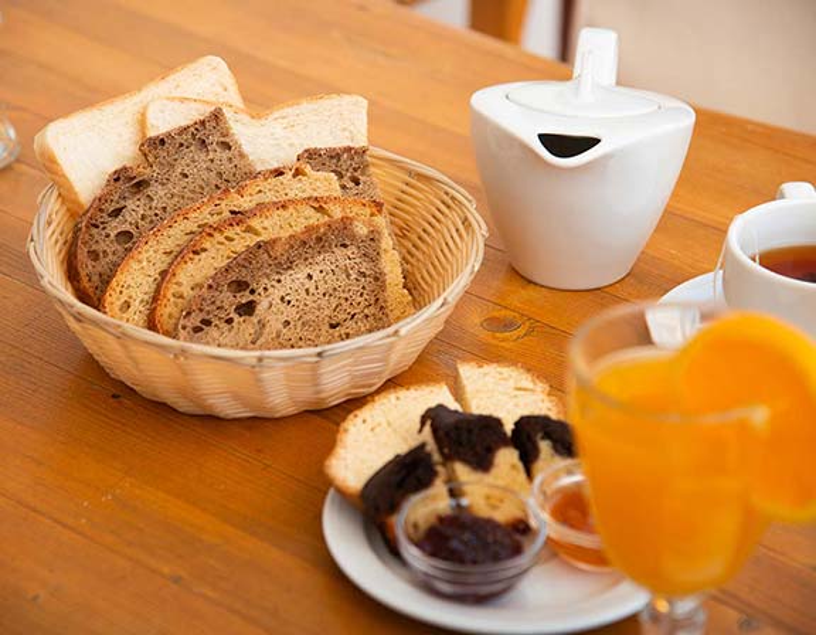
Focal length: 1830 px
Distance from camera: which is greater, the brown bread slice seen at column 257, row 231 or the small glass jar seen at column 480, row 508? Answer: the brown bread slice
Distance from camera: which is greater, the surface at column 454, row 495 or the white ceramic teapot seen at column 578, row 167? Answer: the white ceramic teapot seen at column 578, row 167
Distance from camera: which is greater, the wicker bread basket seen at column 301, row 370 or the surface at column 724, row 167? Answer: the surface at column 724, row 167
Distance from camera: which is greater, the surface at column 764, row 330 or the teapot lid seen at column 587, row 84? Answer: the teapot lid seen at column 587, row 84
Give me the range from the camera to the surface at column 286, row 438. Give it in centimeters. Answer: approximately 94.0 cm
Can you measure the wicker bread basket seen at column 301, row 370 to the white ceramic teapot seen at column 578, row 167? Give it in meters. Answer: approximately 0.201 m
